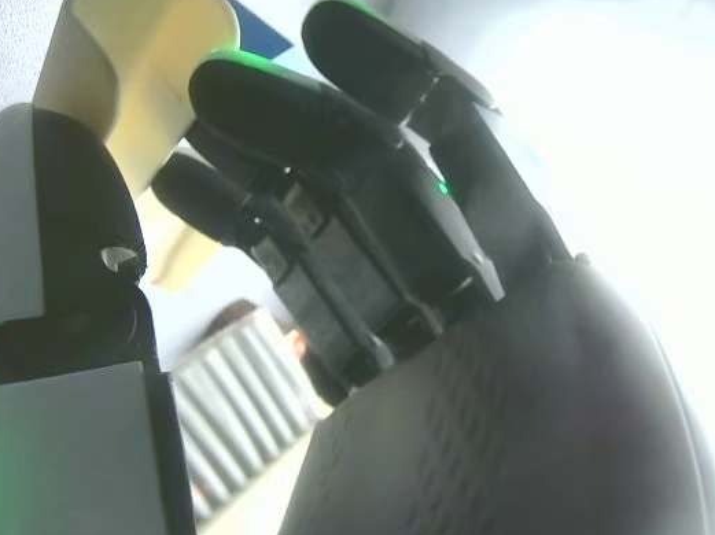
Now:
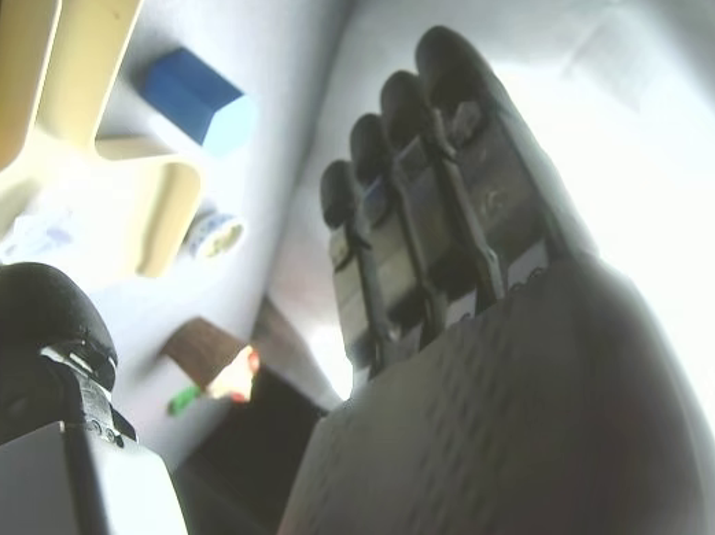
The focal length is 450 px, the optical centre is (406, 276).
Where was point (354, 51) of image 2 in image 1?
[414, 2]
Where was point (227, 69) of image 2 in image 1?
[273, 20]
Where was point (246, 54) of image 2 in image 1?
[294, 2]
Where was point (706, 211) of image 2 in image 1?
out of view
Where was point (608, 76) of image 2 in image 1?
out of view
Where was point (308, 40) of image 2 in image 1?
out of view
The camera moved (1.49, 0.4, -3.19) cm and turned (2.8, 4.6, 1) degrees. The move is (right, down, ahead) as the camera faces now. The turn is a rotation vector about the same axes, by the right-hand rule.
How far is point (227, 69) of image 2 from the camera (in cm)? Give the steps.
Same point in image 1: (273, 20)
Lens distortion: small
With the camera's turn undone = (273, 20) rotated by (-2.8, -4.6, -1) degrees = (232, 44)
Disparity in y = 44 - 69 = -25 px
Pixels from centre = 44 - 276 = -232 px
Depth = (focal length * move down - pixels from centre * move ahead) / disparity = (450 * 0.4 - (-232) * (-3.19)) / (-25) = (180 - 740.08) / (-25) = -560.08 / (-25) = 22.4 cm
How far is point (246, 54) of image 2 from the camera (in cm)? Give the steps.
Same point in image 1: (294, 2)
Lens distortion: small
With the camera's turn undone = (294, 2) rotated by (-2.8, -4.6, -1) degrees = (254, 28)
Disparity in y = 28 - 54 = -26 px
Pixels from centre = 28 - 276 = -248 px
Depth = (focal length * move down - pixels from centre * move ahead) / disparity = (450 * 0.4 - (-248) * (-3.19)) / (-26) = (180 - 791.12) / (-26) = -611.12 / (-26) = 23.5 cm
